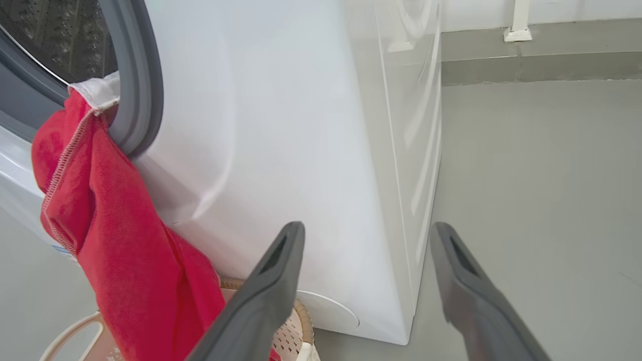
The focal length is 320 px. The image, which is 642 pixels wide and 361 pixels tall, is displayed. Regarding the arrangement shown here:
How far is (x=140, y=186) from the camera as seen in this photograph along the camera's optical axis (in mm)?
300

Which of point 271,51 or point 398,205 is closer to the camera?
point 271,51

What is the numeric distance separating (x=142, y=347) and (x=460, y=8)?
1031mm

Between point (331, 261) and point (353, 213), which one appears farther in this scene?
point (331, 261)

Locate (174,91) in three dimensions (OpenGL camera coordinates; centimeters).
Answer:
(-10.4, 6.3, -23.8)

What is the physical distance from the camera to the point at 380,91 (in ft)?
0.642

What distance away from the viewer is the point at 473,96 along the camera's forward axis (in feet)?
2.586

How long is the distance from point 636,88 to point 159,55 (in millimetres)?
939

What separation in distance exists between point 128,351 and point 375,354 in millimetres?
275

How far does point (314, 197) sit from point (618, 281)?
1.463ft

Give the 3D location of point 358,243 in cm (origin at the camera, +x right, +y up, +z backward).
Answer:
(3.1, -5.2, -26.0)

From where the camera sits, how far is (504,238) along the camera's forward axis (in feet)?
1.568

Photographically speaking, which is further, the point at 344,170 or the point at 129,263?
the point at 129,263

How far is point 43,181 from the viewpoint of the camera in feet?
0.964

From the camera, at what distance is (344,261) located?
0.287 meters

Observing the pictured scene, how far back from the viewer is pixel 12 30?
0.384m

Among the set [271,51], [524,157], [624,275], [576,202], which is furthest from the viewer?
[524,157]

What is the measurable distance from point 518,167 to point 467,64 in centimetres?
35.6

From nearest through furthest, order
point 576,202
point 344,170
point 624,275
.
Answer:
point 344,170, point 624,275, point 576,202

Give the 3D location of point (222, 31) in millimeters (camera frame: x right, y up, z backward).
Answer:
(-52, 80, -175)

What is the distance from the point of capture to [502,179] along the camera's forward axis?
1.854ft

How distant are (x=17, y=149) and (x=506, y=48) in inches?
38.37

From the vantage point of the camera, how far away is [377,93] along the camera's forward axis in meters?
0.191
